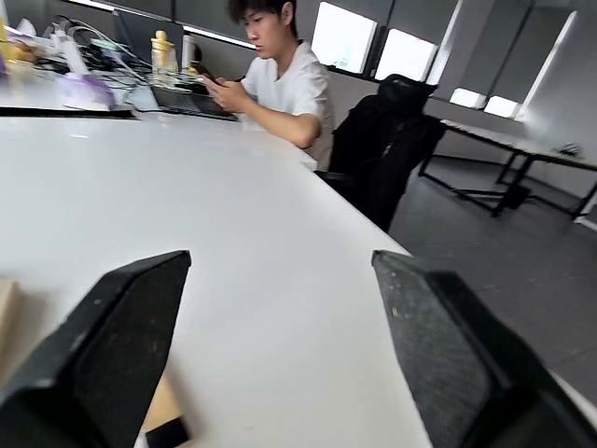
[request] Can you estimate how far the spot at pixel (85, 301) is from the spot at pixel (463, 342)? Measure in cm. Reply in plain English.
[reply] A straight line from the spot at pixel (463, 342) to the spot at pixel (85, 301) would be 8.0 cm long.
[request] Can you tell how far the spot at pixel (285, 32) is from the camera? Measure in cm. Reply in plain English.
[reply] From the viewpoint of this photo, the spot at pixel (285, 32) is 91.1 cm away.
[request] What's the camera depth reading for the spot at pixel (115, 105)? Measure in cm. Reply in plain English.
[reply] From the lens, the spot at pixel (115, 105) is about 69.5 cm away.
[request] Depth to the spot at pixel (85, 301), please. Measure in cm. Reply in plain English.
[reply] From the viewpoint of this photo, the spot at pixel (85, 301) is 6.3 cm away.
[request] What is the depth value of the spot at pixel (428, 352)? Measure in cm. Reply in plain English.
[reply] The camera sees the spot at pixel (428, 352) at a depth of 6.6 cm.
[request] Please determine how far apart the spot at pixel (285, 32) and the spot at pixel (397, 142) are. Measure in cm. Reply in plain English.
[reply] The spot at pixel (285, 32) and the spot at pixel (397, 142) are 55.7 cm apart.
[request] how far away is the spot at pixel (463, 342) from the camera in this shot
Measure in cm. Reply in plain English.
[reply] The camera sees the spot at pixel (463, 342) at a depth of 5.6 cm.
[request] Work out which of the spot at pixel (336, 219) and the spot at pixel (397, 142) is closer to the camera. Reply in plain English.
[reply] Looking at the spot at pixel (336, 219) and the spot at pixel (397, 142), what sits nearer the lens is the spot at pixel (336, 219).
